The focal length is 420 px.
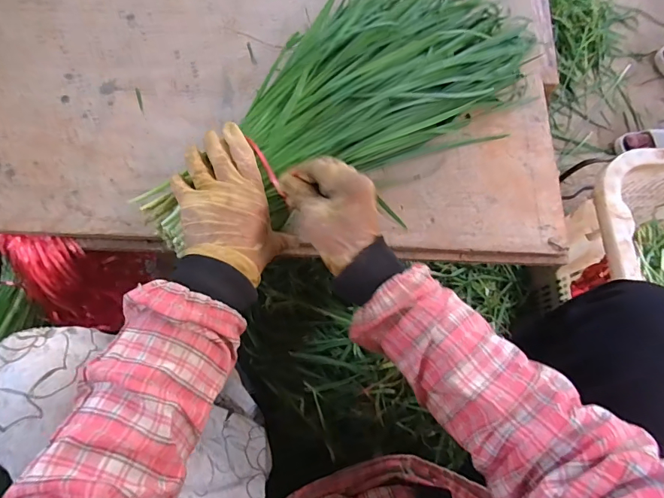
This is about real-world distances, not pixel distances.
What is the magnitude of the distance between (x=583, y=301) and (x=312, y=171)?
0.313 m

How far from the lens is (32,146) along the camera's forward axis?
507 mm

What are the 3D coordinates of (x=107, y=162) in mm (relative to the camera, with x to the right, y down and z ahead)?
(-275, -107, 500)

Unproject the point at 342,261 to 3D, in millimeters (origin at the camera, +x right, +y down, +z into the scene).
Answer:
(8, 9, 347)

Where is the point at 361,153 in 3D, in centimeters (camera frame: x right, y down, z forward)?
(3.1, -10.3, 44.3)

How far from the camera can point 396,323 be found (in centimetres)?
34.2

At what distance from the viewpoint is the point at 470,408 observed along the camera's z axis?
1.061 ft

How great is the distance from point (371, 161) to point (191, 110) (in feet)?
0.822

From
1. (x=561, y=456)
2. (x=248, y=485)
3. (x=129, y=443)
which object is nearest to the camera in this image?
(x=129, y=443)

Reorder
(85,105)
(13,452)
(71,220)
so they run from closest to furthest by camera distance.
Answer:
1. (13,452)
2. (71,220)
3. (85,105)

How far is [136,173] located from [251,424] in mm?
343

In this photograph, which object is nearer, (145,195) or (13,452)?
(13,452)

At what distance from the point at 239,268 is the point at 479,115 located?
0.364 m

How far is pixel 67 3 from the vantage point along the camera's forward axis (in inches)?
23.06

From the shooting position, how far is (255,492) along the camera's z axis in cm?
42.8

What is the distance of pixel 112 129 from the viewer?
0.516 metres

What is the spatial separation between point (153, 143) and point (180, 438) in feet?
1.181

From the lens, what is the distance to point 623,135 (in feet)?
3.097

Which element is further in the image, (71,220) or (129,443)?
(71,220)

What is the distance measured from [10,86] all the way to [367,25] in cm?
47.8

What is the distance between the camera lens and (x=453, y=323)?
33.1 centimetres

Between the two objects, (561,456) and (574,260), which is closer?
(561,456)

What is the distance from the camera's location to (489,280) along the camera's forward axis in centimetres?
75.5
